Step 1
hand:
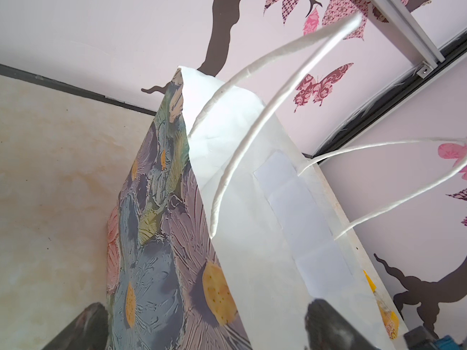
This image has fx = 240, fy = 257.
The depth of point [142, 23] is 45 centimetres.
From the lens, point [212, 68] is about 58 centimetres away.
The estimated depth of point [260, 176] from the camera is 27 centimetres.
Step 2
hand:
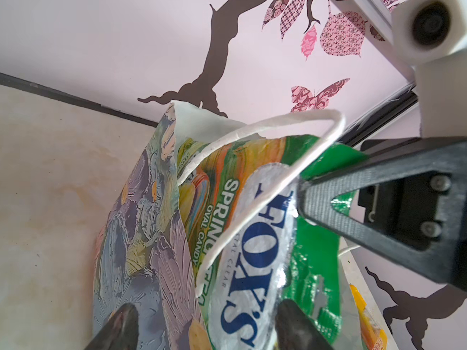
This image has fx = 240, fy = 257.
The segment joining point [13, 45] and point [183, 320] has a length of 51 centimetres.
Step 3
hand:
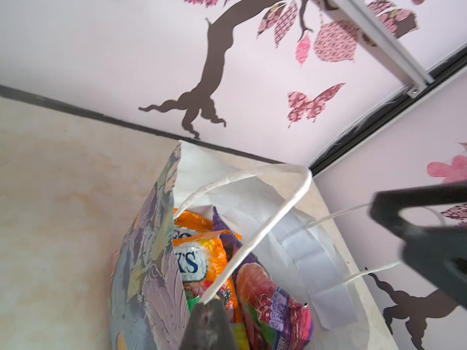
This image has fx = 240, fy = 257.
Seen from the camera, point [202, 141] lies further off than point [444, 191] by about 57 centimetres.
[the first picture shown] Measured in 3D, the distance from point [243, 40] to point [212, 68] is 9 centimetres.
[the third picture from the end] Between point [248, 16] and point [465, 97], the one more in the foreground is point [248, 16].
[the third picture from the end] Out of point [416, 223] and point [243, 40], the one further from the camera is point [416, 223].
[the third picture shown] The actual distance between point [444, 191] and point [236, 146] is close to 66 centimetres.
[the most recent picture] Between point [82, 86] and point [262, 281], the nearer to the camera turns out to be point [262, 281].
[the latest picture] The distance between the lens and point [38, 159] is 37 centimetres.
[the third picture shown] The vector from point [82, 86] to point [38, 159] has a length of 18 centimetres.
